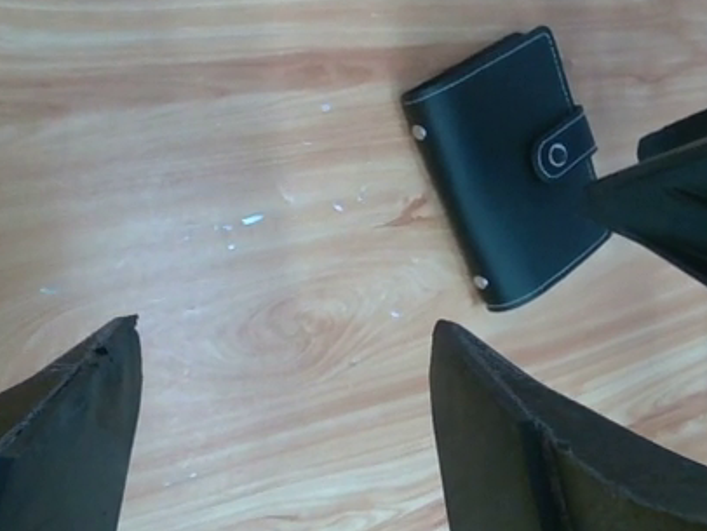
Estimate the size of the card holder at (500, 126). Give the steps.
Real size ≈ 10.6 cm
Edge pixels: (472, 58), (561, 277)
Size in pixels = √((561 - 472)² + (277 - 58)²) = 236 px
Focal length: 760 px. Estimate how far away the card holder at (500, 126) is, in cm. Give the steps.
Depth = focal length · real size / size in pixels = 760 · 10.6 / 236 = 34.1 cm
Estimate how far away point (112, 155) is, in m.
0.263
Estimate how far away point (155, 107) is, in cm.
26.8
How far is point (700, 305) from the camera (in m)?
0.416
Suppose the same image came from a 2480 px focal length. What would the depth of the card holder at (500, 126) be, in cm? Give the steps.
Depth = focal length · real size / size in pixels = 2480 · 10.6 / 236 = 111.4 cm
